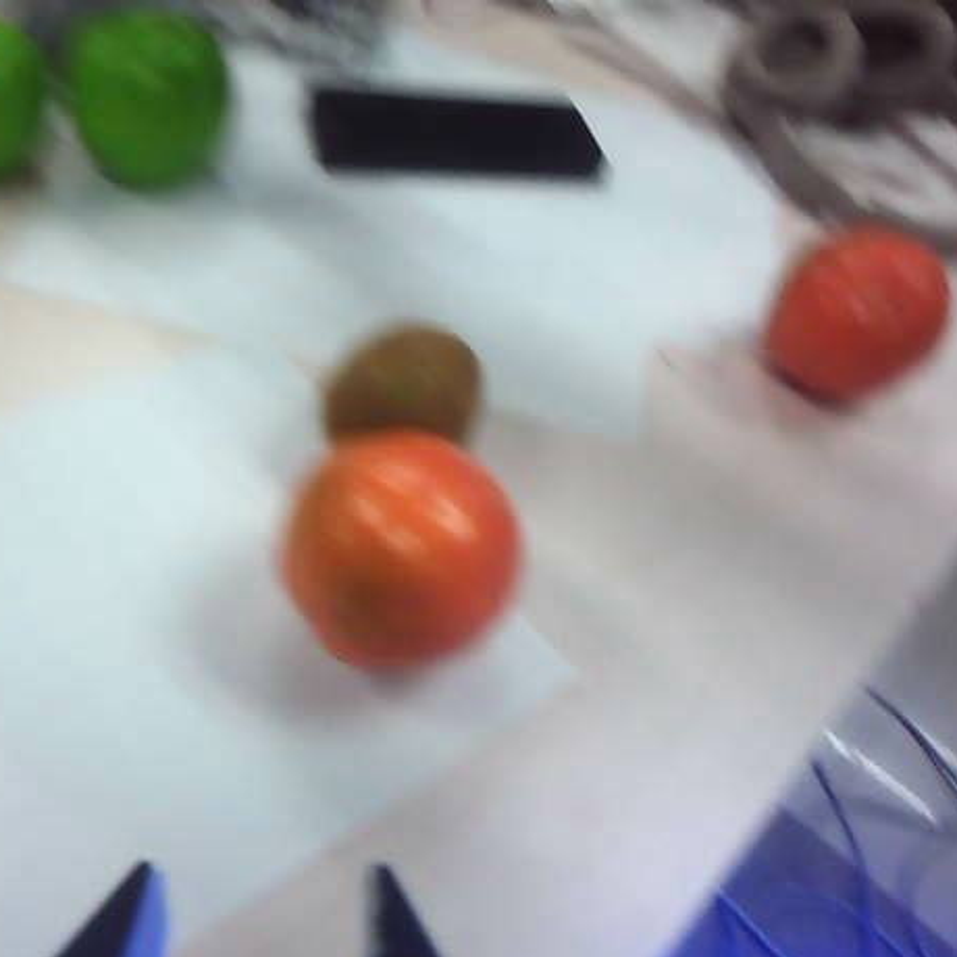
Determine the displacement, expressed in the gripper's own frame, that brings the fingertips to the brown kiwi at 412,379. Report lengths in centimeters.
2.8 to the right; 4.8 down; 25.8 forward
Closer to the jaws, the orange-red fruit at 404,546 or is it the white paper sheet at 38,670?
orange-red fruit
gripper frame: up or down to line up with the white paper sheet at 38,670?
down
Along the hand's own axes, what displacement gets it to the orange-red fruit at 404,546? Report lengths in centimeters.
2.1 to the right; 5.7 down; 15.6 forward
